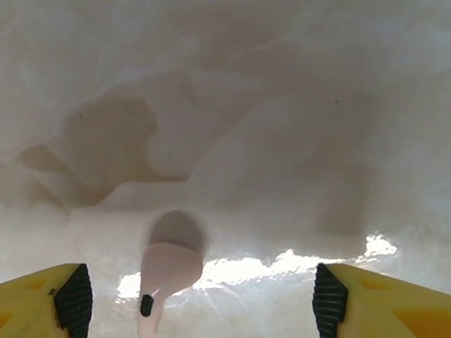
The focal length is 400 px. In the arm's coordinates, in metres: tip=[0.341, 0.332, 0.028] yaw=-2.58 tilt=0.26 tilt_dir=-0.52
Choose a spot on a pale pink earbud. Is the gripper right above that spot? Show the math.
Pale pink earbud: pixel (172, 268)
Spot straight below the gripper: (211, 245)
Offset right in the picture: about -0.010 m
Offset up in the picture: about -0.002 m
Picture right, in the arm's axes = (cos(yaw), sin(yaw)) = (cos(-2.58), sin(-2.58)) = (-0.846, -0.533)
Picture up, in the arm's axes = (-sin(yaw), cos(yaw)) = (0.533, -0.846)
Move = offset right * picture right + offset up * picture up = -0.010 * (-0.846, -0.533) + (-0.002) * (0.533, -0.846) = (0.007, 0.007) m
Target = tip + move = (0.341, 0.332) + (0.007, 0.007) = (0.348, 0.339) m
Distance to move = sqrt(0.007^2 + 0.007^2) = 0.010 m
Lined up (within 0.02 m)? 0.010 < 0.02, so yes
